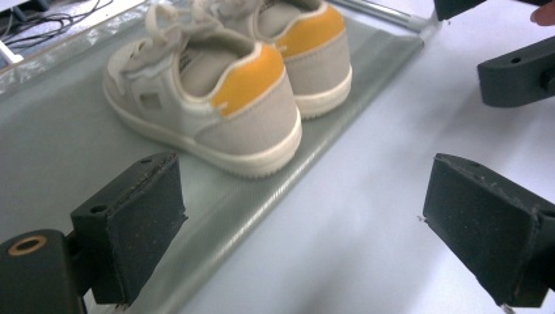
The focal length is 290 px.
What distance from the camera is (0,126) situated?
224 mm

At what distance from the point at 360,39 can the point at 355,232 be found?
0.593 ft

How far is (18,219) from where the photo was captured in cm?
17.5

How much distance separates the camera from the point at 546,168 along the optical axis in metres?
0.173

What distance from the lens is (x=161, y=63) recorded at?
5.87 inches

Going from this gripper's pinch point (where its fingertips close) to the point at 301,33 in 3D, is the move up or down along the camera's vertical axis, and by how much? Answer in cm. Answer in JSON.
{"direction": "up", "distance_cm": 7.7}

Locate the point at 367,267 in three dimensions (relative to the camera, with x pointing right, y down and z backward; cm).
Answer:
(4.6, 5.7, -14.7)

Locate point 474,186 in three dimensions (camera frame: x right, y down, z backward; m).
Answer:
(0.052, 0.008, -0.075)

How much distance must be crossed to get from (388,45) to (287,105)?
146 millimetres

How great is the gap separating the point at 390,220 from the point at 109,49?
0.293 m

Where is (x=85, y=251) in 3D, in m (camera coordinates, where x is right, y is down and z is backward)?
(-0.045, 0.022, -0.065)

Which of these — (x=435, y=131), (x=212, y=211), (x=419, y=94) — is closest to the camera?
(x=212, y=211)

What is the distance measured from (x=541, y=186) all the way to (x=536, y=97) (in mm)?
79

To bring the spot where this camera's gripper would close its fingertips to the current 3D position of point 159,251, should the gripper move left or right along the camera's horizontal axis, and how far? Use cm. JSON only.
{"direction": "left", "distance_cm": 4.5}

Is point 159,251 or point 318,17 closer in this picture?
point 159,251

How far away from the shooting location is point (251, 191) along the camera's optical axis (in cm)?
17.2

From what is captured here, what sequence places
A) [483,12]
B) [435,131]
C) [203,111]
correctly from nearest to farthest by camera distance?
1. [203,111]
2. [435,131]
3. [483,12]

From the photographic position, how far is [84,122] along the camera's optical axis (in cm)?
22.1

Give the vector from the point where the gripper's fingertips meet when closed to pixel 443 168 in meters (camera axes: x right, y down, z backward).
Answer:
(0.041, -0.004, 0.027)

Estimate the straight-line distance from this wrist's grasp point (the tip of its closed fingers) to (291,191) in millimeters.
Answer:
64

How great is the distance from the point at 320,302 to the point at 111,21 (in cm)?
32.7

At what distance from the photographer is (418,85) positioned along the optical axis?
221 mm

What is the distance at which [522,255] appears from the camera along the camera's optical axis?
2.44 inches

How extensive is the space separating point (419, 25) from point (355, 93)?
10.9 centimetres

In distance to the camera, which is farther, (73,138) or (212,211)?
(73,138)

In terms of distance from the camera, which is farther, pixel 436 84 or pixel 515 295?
pixel 436 84

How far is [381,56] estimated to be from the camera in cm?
23.8
